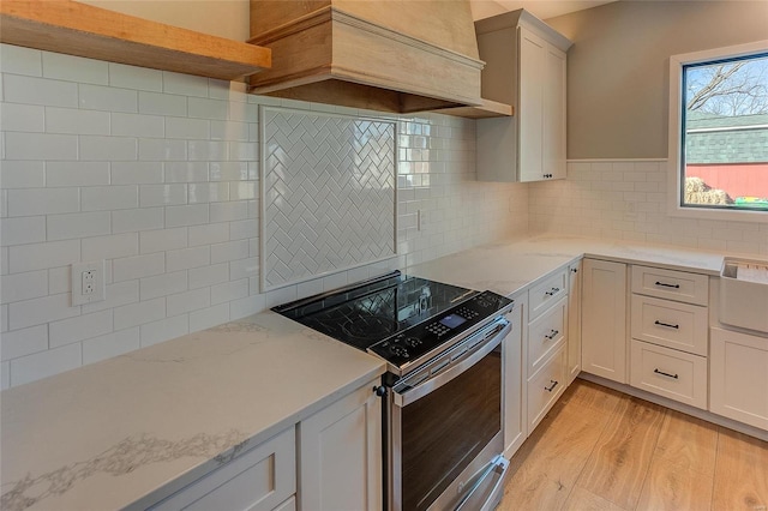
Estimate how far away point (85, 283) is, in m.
1.23
